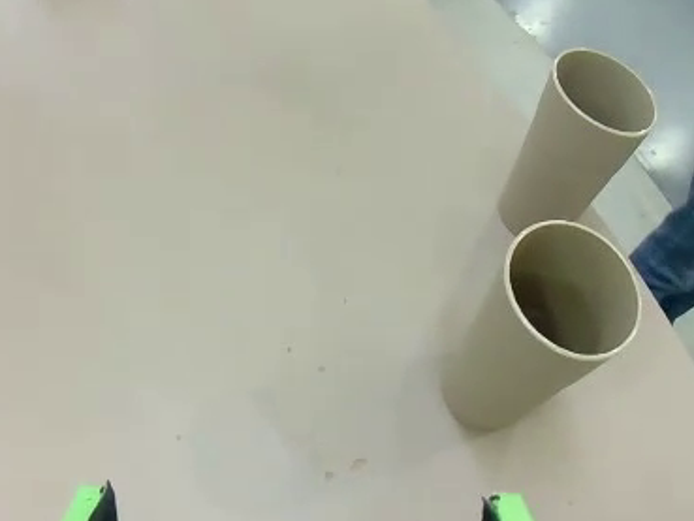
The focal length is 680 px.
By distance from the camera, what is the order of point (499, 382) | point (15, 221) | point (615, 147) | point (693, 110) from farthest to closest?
point (693, 110), point (15, 221), point (615, 147), point (499, 382)

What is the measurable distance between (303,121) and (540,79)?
5.384 feet

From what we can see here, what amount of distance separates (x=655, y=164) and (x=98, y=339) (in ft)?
6.225

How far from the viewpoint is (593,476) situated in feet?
1.561

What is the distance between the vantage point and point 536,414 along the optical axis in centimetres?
49.4

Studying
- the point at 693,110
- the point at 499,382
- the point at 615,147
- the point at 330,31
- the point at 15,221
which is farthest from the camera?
the point at 693,110

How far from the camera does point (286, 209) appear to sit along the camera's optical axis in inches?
21.75

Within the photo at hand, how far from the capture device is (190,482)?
428 millimetres

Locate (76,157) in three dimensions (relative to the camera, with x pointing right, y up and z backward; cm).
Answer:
(-23.3, 9.3, -54.9)

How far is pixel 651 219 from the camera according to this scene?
5.967 ft

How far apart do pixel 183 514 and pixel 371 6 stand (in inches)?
21.86

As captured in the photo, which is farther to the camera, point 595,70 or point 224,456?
point 595,70

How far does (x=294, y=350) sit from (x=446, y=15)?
6.216 ft

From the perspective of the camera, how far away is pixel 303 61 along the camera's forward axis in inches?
25.56

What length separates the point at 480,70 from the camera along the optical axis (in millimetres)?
684

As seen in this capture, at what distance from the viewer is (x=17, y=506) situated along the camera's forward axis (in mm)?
396

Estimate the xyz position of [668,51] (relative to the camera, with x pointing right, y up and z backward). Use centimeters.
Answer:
(123.8, 78.9, -228.6)

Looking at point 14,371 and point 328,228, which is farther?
point 328,228

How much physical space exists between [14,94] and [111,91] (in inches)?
3.84

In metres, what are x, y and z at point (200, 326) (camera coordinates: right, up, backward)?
(-0.108, -0.049, -0.487)

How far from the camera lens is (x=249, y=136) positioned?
1.929 feet

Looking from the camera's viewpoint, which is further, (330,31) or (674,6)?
(674,6)

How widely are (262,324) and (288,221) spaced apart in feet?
0.314
